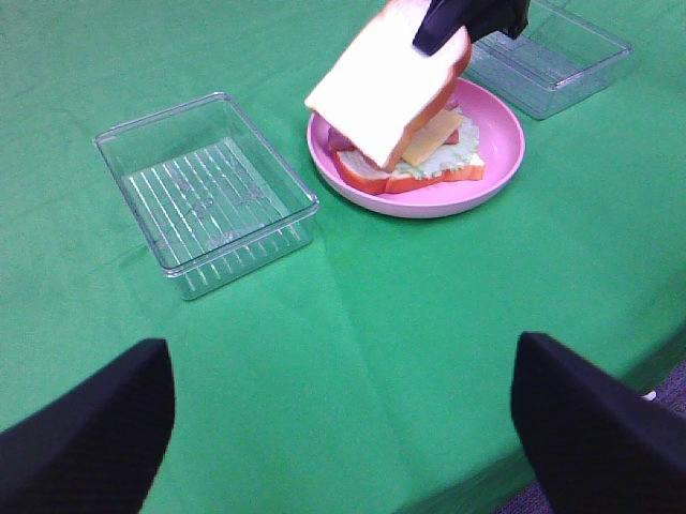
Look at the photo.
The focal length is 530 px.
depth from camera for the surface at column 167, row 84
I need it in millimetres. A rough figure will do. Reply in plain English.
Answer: The camera sees the surface at column 167, row 84 at a depth of 628 millimeters.
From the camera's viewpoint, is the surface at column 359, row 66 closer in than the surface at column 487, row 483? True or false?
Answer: False.
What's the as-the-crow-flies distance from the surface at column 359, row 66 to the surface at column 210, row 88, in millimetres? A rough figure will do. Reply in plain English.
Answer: The estimated distance from the surface at column 210, row 88 to the surface at column 359, row 66 is 245 millimeters.
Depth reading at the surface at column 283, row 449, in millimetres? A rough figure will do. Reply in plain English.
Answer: The camera is separated from the surface at column 283, row 449 by 351 millimeters.
